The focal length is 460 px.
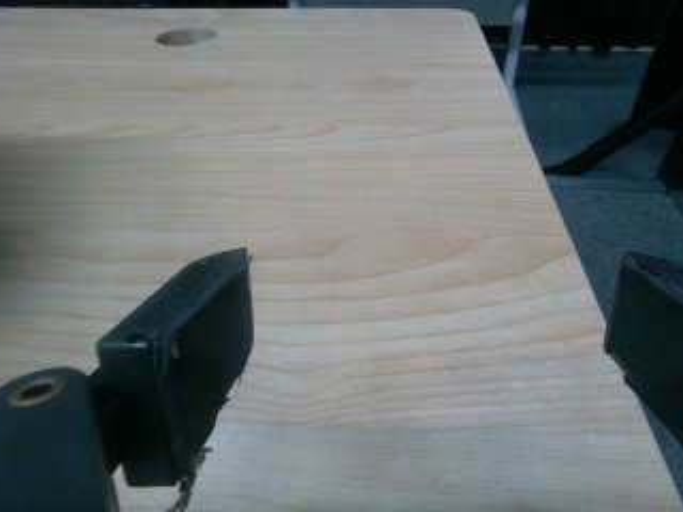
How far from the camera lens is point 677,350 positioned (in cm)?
7.1

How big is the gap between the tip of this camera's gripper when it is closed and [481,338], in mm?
53

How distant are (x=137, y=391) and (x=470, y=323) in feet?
0.380

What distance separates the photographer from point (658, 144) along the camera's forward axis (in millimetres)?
1311

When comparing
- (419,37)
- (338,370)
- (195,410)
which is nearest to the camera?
(195,410)

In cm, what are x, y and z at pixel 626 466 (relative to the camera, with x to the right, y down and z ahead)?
(7.6, 5.6, 11.7)

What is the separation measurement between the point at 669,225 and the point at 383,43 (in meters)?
1.039

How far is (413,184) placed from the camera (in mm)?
219

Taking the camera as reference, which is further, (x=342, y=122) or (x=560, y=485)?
(x=342, y=122)

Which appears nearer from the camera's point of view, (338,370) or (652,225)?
(338,370)

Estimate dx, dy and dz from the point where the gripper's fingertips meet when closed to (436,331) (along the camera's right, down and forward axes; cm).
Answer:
(1.3, 1.7, 4.4)

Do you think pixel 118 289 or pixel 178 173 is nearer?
pixel 118 289

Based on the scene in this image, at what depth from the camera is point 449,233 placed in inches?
7.54

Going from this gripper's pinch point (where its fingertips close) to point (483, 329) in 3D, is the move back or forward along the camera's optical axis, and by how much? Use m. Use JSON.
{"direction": "forward", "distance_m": 0.043}

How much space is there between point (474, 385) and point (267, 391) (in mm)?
63

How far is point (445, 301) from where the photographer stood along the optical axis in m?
0.164

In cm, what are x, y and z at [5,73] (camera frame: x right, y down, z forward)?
(-24.0, -13.1, 35.3)

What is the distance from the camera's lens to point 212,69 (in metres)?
0.343

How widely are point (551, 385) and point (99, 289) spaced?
0.163 meters

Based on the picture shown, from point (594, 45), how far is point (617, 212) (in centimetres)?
118.4

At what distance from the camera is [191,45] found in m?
0.382

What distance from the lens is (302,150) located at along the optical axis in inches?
9.78

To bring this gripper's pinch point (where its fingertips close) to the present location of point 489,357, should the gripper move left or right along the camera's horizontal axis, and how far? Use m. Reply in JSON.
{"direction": "right", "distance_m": 0.029}

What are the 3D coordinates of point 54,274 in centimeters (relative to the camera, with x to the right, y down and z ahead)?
(-11.0, 0.7, 18.8)

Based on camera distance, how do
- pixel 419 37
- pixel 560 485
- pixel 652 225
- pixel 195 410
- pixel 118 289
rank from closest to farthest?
pixel 195 410, pixel 560 485, pixel 118 289, pixel 419 37, pixel 652 225

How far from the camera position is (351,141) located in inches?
9.93

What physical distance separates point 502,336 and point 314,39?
318 millimetres
